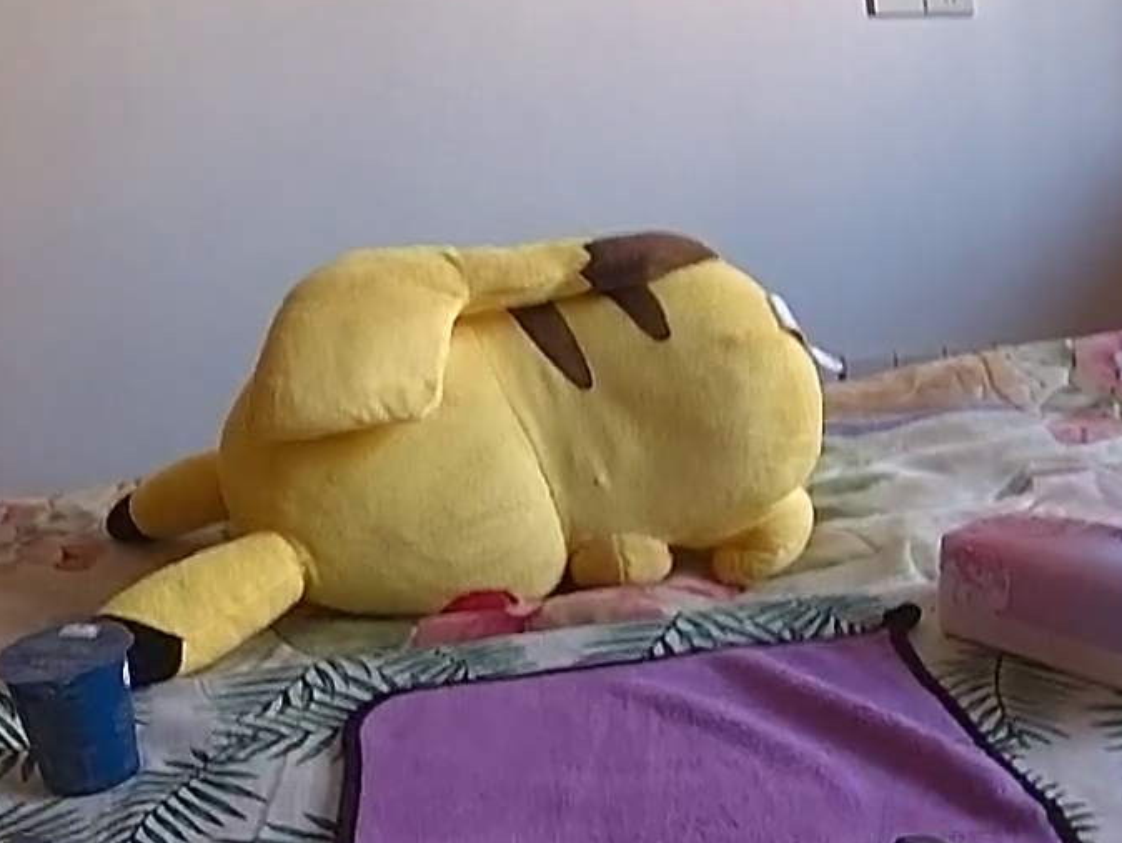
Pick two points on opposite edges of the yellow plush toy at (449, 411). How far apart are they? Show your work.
True size ≈ 21.2 cm
Endpoints: (423, 248), (479, 590)
Apparent size = √((479 - 423)² + (590 - 248)²) = 347 px
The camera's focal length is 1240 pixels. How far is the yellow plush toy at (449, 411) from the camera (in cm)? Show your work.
Distance from the camera = focal length · true size / apparent size = 1240 · 21.2 / 347 = 75.8 cm
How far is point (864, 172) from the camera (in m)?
1.69
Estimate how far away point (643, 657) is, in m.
0.63
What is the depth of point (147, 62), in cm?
159.7
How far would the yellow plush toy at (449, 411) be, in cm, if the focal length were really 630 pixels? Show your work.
Distance from the camera = focal length · true size / apparent size = 630 · 21.2 / 347 = 38.5 cm
